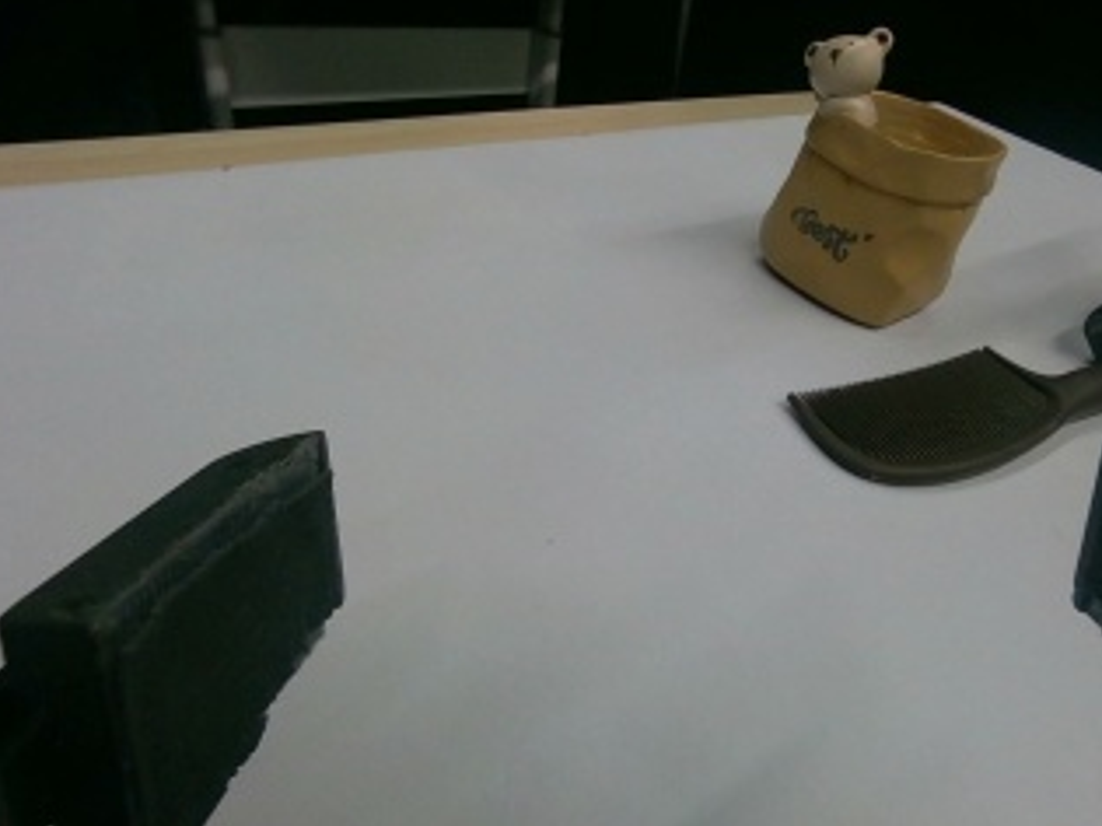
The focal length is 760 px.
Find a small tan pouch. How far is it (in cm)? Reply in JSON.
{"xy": [869, 218], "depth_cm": 30.0}
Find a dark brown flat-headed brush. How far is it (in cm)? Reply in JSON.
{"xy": [925, 425], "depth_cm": 26.9}
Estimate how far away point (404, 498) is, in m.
0.206
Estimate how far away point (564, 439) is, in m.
0.237
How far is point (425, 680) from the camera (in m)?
0.167
